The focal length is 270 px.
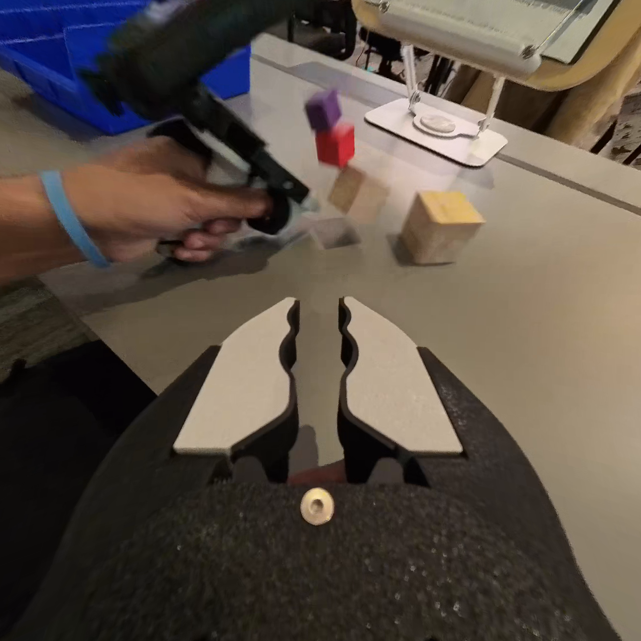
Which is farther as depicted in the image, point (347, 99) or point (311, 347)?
point (347, 99)

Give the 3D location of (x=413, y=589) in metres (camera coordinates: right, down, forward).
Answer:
(0.014, 0.040, 0.040)

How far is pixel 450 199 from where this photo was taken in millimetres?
262

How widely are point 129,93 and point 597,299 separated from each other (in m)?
0.426

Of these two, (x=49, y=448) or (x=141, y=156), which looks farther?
(x=49, y=448)

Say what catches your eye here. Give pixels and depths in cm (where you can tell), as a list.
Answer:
- smaller wooden cube (354, 196): 25.6 cm
- grey table (485, 347): 23.4 cm
- purple cube (323, 109): 20.9 cm
- blue wristband (69, 215): 16.0 cm
- biggest cube (440, 232): 25.2 cm
- blue bin (52, 69)

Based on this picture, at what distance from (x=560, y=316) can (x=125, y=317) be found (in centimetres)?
39.2

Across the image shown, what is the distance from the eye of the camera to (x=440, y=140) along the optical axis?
0.453m

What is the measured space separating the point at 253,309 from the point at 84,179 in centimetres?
13.2

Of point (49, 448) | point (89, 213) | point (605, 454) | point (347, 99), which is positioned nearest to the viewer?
point (89, 213)

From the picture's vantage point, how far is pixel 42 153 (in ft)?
1.054

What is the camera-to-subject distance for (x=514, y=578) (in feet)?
0.135

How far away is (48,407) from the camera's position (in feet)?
0.942

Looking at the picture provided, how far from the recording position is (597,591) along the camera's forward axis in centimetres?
14.9

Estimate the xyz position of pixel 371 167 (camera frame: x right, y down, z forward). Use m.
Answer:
(0.073, -0.220, 0.386)

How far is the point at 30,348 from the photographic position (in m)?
0.922

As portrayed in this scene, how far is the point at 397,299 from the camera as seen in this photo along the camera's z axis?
9.99 inches

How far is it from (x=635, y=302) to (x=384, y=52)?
2.955 m
